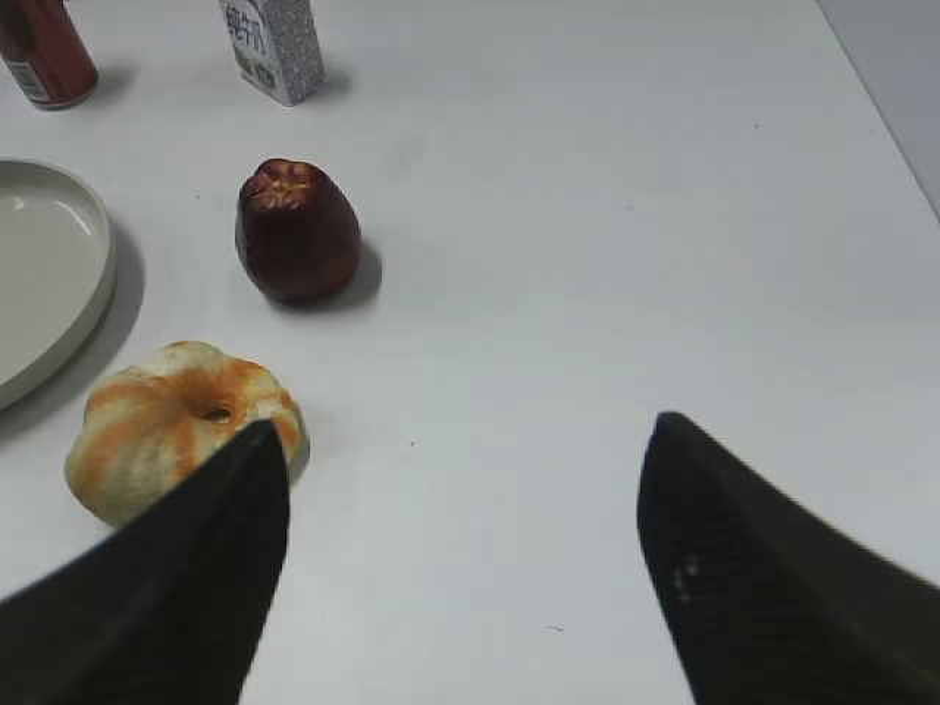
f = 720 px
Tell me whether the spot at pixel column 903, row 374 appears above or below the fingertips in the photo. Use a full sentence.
The spot at pixel column 903, row 374 appears above the fingertips in the photo.
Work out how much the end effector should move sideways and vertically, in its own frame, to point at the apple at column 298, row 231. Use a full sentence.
Move 8.4cm to the left and 4.0cm down.
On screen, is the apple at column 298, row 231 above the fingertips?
Yes.
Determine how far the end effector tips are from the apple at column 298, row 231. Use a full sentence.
The apple at column 298, row 231 sits 28.9cm from the gripper's fingertips.
